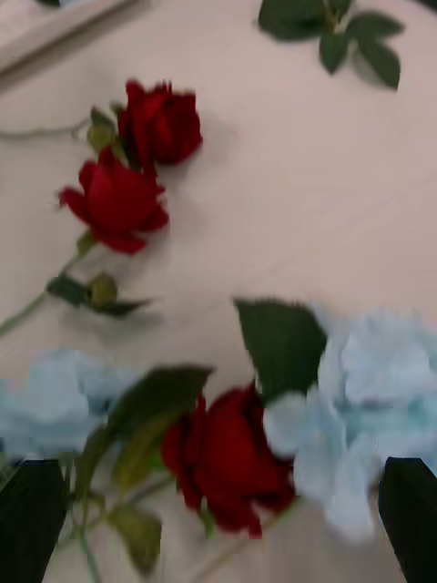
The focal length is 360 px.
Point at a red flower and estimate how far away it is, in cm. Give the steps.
Location: (113, 203)
Endpoints: (82, 167), (149, 231)
Span in the image = √((149 - 82)² + (231 - 167)²) = 93 px
Real span ≈ 8.1 cm
Depth = focal length × real span / span in the image = 360 × 8.1 / 93 = 31.4 cm
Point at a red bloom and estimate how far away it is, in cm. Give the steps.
Location: (159, 124)
Endpoints: (118, 128), (197, 114)
Span in the image = √((197 - 118)² + (128 - 114)²) = 80 px
Real span ≈ 7.8 cm
Depth = focal length × real span / span in the image = 360 × 7.8 / 80 = 35.1 cm
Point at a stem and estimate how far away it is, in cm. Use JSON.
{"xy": [73, 130], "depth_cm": 42.7}
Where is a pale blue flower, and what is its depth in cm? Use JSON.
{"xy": [59, 402], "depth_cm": 17.8}
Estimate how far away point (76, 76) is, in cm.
46.7
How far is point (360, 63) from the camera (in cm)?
36.7
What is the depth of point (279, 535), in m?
0.233
